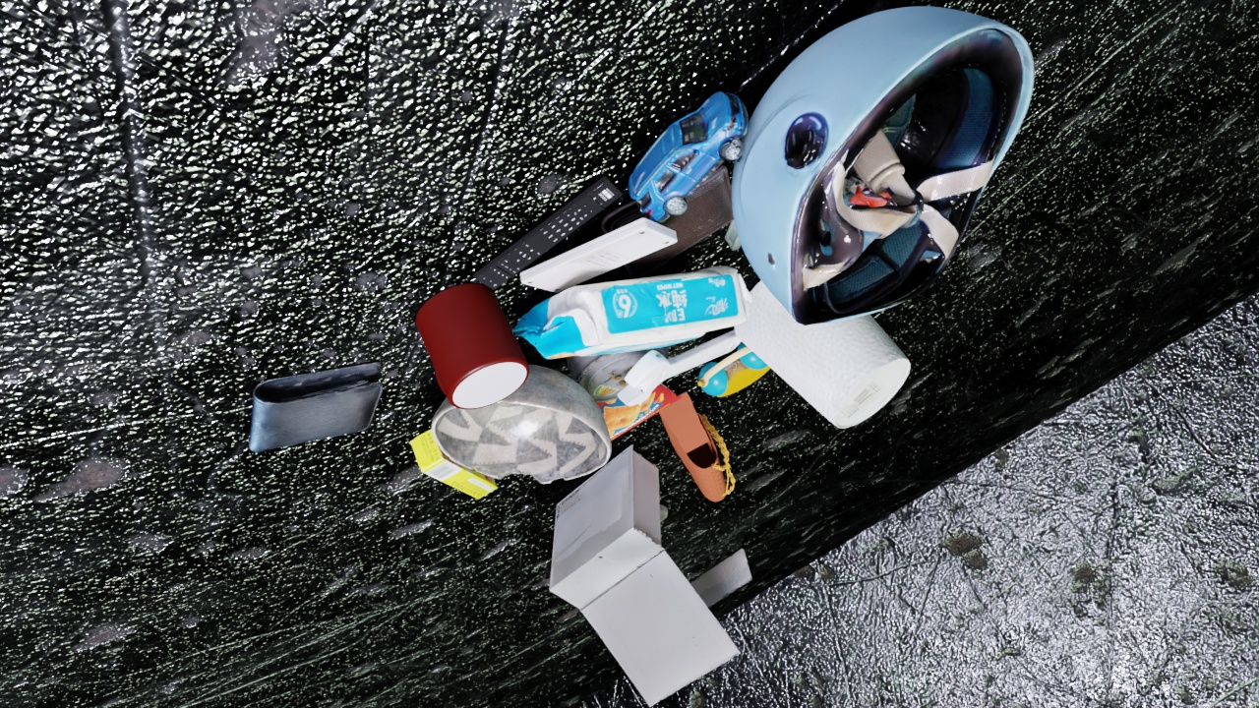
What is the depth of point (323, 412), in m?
0.792
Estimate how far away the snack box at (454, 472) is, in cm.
101.3
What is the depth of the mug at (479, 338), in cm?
78.7
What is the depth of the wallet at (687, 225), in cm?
80.9
